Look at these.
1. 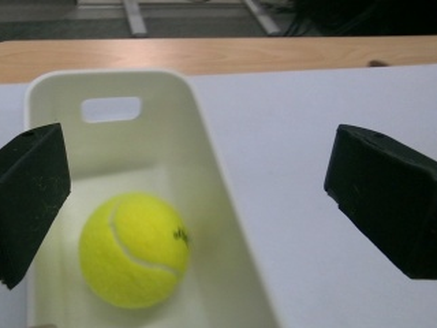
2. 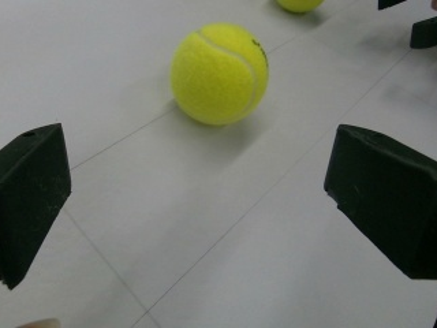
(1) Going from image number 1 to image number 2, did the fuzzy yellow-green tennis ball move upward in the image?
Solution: yes
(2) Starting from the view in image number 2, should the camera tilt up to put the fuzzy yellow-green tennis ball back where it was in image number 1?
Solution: yes
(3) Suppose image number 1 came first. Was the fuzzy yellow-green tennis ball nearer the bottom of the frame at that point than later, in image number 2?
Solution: yes
